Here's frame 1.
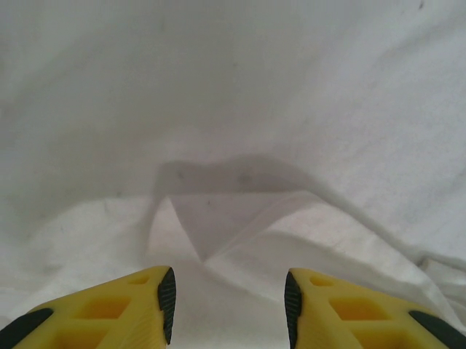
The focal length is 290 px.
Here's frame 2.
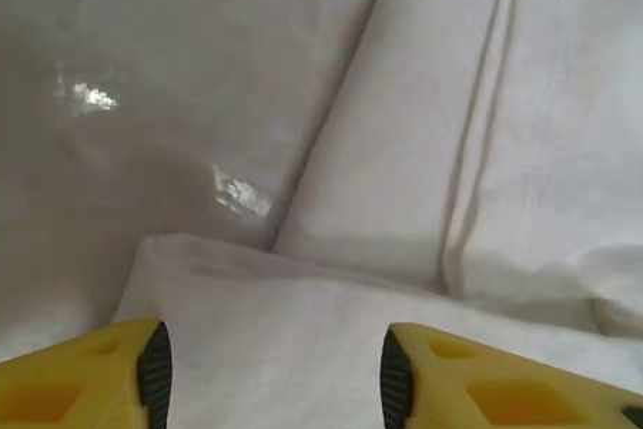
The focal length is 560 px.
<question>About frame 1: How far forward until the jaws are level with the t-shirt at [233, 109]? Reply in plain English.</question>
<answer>Close to 1.5 inches.</answer>
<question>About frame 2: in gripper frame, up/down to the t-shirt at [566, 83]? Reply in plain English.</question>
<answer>Around 0.8 inches up, I think.</answer>
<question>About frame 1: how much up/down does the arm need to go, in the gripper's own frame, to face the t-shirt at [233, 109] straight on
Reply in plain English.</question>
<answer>Offset is 1.9 inches up.</answer>
